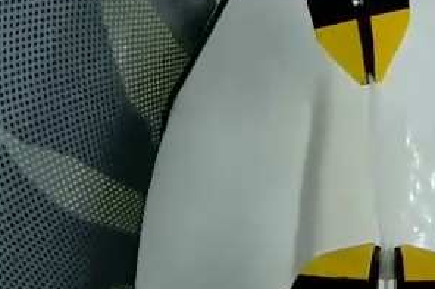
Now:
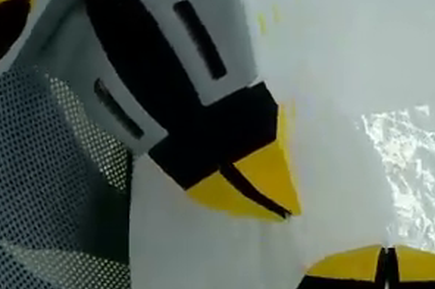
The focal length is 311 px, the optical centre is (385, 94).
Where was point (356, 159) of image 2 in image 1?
[395, 151]
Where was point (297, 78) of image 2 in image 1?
hidden
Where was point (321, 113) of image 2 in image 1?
[371, 98]
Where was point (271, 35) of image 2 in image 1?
hidden
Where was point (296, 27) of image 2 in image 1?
hidden
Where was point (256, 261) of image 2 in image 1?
[276, 226]
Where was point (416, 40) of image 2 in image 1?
out of view
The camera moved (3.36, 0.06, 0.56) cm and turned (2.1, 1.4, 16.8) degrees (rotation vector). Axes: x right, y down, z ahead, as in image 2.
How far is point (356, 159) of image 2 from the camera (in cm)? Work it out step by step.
Same point in image 1: (395, 151)
Lens distortion: small
With the camera's turn undone = (395, 151) rotated by (-2.1, -1.4, -16.8) degrees = (405, 158)
Shift in x = 405 − 356 = 49 px
Pixels from centre = 405 − 385 = 20 px
Depth = (focal length × move right − pixels from centre × move ahead) ÷ shift = (311 × 3.36 − 20 × 0.56) ÷ 49 = (1044.96 − 11.2) ÷ 49 = 1033.76 ÷ 49 = 21.1 cm
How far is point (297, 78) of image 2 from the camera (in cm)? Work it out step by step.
Same point in image 1: hidden, so can't triangulate
Estimated depth ≈ 23.8 cm
